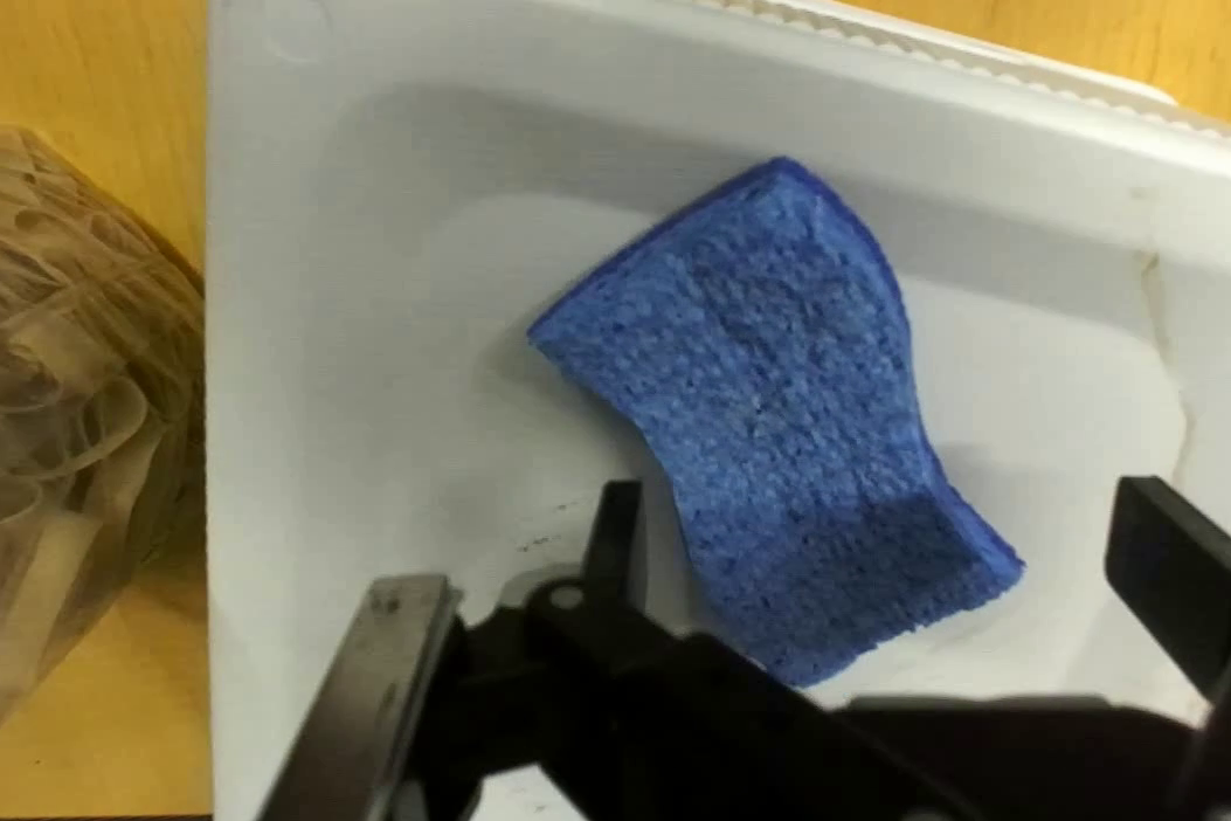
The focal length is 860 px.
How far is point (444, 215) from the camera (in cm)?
18.2
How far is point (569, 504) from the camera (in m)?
0.213
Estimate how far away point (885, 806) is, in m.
0.077
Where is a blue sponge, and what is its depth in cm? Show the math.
Pixel: (776, 411)
Opposite edges: (658, 223), (921, 625)
Apparent span = sqrt((921 - 658)^2 + (625 - 223)^2) = 480 px
Physical span ≈ 10.8 cm
Distance from the camera = focal length * physical span / apparent span = 860 * 10.8 / 480 = 19.4 cm
